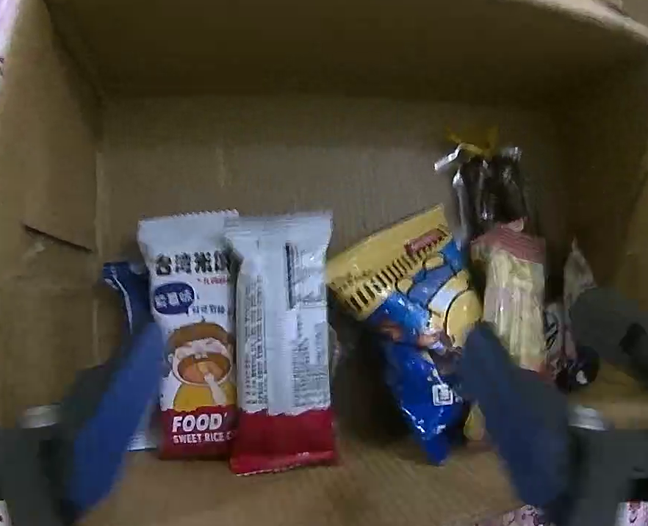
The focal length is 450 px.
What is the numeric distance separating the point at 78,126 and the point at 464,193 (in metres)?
0.192

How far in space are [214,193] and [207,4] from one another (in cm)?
9.4

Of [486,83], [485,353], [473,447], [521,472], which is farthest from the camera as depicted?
[486,83]

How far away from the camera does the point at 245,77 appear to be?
199 millimetres

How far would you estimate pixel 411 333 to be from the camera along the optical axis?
0.607 ft

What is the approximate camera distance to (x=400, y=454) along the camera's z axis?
0.184 metres

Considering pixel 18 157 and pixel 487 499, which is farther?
pixel 487 499

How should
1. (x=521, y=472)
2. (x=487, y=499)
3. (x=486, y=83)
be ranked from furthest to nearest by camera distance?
(x=486, y=83)
(x=487, y=499)
(x=521, y=472)

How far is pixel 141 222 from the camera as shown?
189 mm

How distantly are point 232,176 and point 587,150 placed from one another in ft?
0.664

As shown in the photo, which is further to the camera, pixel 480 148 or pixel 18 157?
pixel 480 148

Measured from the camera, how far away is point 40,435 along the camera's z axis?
69mm

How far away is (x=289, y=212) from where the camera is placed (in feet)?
0.714

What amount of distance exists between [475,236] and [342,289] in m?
0.082

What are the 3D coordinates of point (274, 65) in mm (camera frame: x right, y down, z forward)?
(-22, -88, 189)

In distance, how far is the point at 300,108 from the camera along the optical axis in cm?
22.3

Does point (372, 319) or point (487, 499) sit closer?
point (487, 499)

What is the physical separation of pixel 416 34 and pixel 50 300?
0.586 ft

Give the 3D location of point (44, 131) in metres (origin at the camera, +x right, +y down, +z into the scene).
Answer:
(-0.098, -0.044, 0.132)

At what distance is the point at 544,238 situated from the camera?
0.245 m

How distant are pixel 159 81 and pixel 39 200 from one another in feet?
0.296

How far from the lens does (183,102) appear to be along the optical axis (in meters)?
0.210

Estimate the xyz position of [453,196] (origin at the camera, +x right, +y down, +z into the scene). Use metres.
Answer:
(0.069, -0.034, 0.232)
